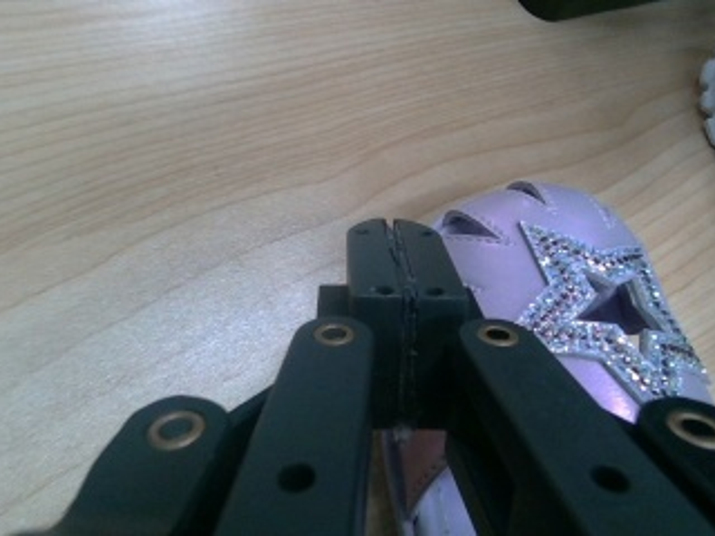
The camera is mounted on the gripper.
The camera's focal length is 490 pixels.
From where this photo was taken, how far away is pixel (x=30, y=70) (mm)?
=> 138 millimeters
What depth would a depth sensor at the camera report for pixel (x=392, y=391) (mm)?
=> 84 millimeters
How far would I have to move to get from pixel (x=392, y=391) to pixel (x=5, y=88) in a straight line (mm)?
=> 135 millimeters
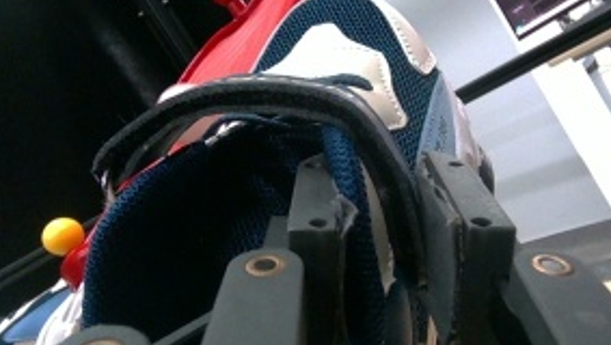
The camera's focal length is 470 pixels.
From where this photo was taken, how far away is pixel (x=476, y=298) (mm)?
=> 77 millimeters
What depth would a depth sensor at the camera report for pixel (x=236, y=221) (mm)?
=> 144 millimeters
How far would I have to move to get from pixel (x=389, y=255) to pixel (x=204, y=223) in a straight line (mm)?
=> 62 millimeters
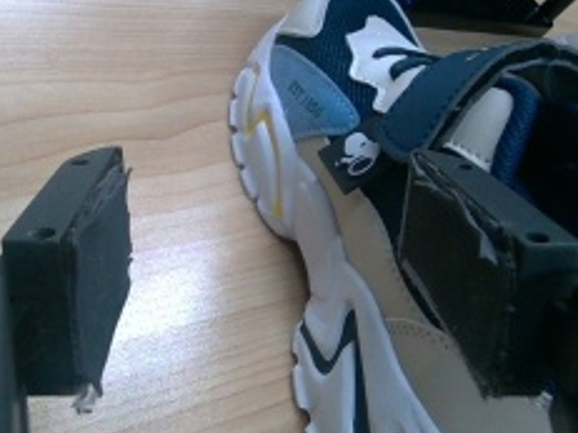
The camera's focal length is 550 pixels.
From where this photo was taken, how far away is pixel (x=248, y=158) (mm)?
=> 204 millimeters
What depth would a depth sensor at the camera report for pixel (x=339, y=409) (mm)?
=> 155 millimeters
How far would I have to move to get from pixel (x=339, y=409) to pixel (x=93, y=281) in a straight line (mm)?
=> 95 millimeters
